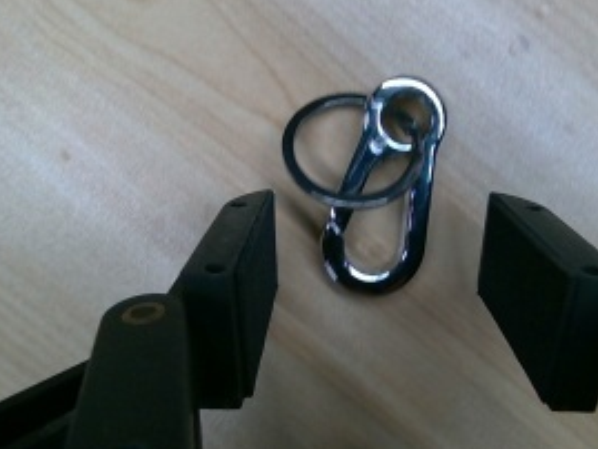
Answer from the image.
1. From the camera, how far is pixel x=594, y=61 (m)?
0.106 meters
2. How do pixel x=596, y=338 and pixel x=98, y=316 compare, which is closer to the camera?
pixel x=596, y=338
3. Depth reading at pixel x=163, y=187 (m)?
0.113 meters
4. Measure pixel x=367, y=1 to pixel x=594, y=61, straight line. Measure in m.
0.055 meters
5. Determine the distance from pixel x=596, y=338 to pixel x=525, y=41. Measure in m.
0.071 meters
